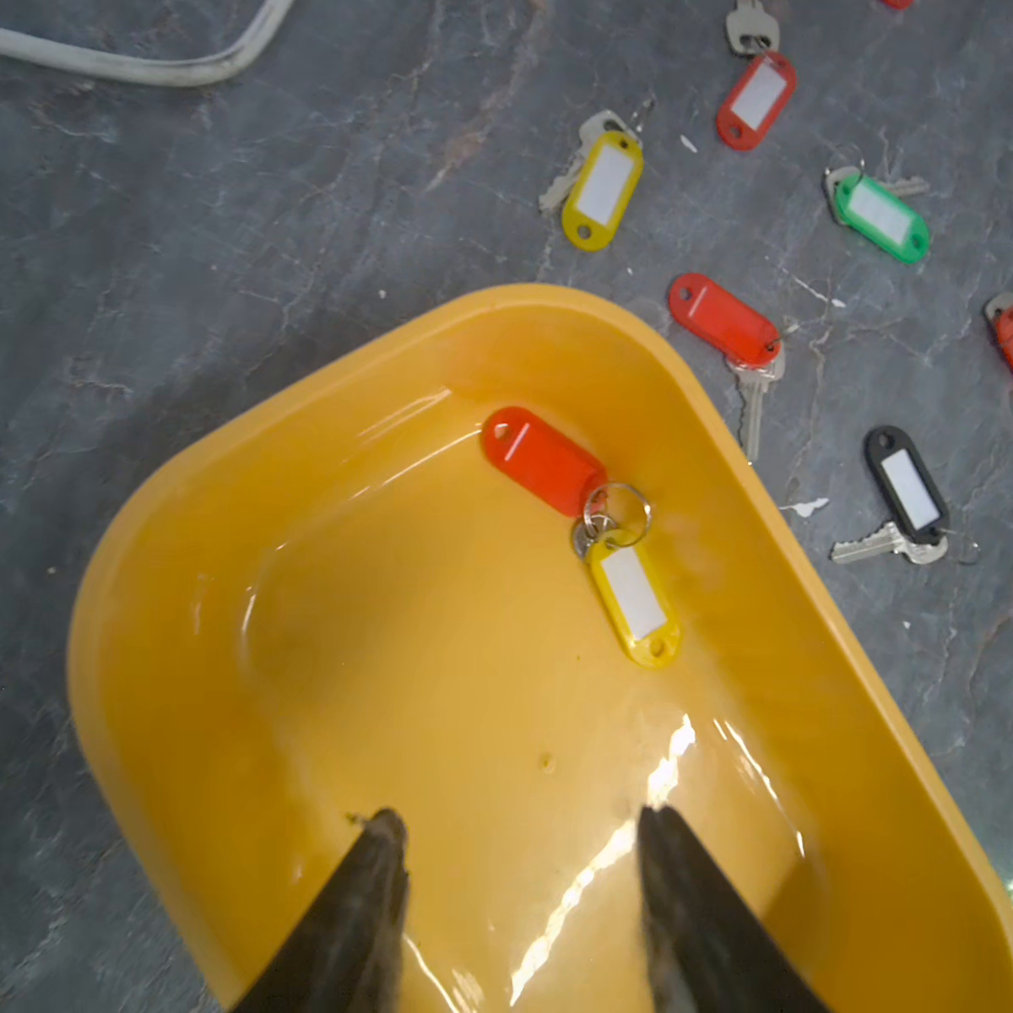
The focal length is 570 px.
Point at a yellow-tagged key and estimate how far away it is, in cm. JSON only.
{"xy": [593, 213], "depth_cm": 22.5}
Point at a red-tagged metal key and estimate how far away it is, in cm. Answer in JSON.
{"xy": [767, 86], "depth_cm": 24.8}
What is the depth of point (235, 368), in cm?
19.6
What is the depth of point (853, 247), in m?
0.248
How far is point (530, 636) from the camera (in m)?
0.198
